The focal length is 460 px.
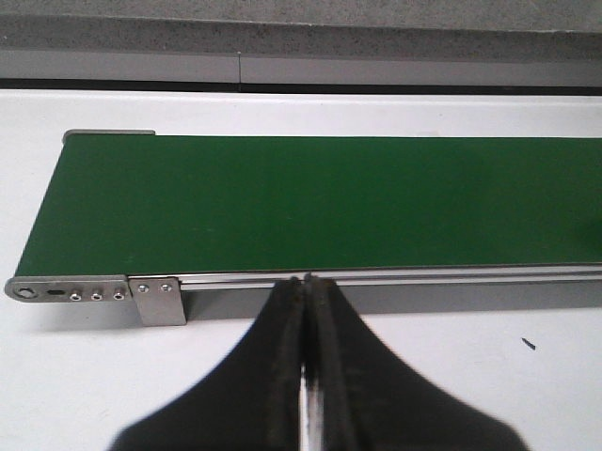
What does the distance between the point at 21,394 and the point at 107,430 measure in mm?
70

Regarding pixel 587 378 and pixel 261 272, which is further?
pixel 587 378

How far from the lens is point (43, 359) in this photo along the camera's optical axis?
348 millimetres

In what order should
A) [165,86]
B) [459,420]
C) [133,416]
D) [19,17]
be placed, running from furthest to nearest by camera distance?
[165,86]
[19,17]
[133,416]
[459,420]

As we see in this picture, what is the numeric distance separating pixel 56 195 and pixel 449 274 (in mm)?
310

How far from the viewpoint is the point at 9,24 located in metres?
0.492

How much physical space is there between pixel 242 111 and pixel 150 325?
0.948ft

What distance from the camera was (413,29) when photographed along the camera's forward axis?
21.03 inches

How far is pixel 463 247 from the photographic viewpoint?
360 mm

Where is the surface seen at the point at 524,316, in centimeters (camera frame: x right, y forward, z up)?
(19.4, 40.6, -9.8)

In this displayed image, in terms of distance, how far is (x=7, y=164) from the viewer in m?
0.472

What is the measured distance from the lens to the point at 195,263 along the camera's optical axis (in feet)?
1.091

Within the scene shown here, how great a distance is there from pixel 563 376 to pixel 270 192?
0.278 meters

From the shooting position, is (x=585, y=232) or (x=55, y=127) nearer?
(x=585, y=232)

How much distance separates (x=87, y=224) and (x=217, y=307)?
12.2 cm

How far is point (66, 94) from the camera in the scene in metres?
0.554

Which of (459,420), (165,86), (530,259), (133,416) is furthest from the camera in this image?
(165,86)

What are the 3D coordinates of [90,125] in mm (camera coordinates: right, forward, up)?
(-237, 522, 89)

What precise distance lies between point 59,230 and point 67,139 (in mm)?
103

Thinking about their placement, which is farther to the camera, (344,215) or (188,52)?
(188,52)

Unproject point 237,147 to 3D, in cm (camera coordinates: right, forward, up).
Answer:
(-5.8, 41.8, 5.2)

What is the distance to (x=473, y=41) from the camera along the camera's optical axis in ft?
1.811

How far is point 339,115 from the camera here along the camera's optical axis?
1.867ft
